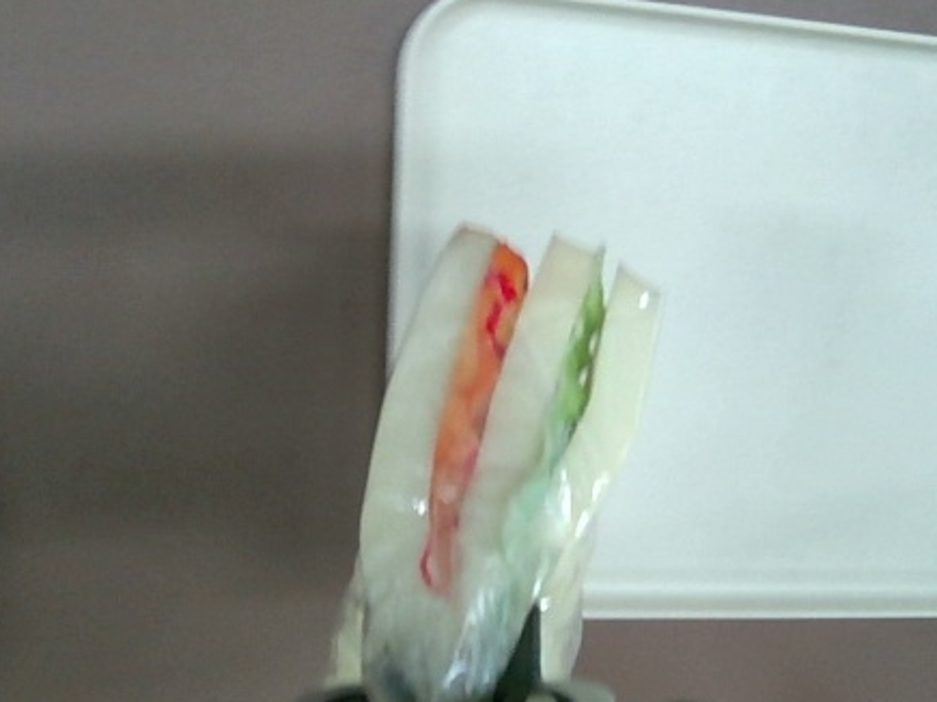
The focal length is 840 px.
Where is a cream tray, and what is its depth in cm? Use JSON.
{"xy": [918, 339], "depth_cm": 37.6}
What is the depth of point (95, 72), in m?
0.303
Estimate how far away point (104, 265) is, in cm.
32.3
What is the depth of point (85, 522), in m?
0.351
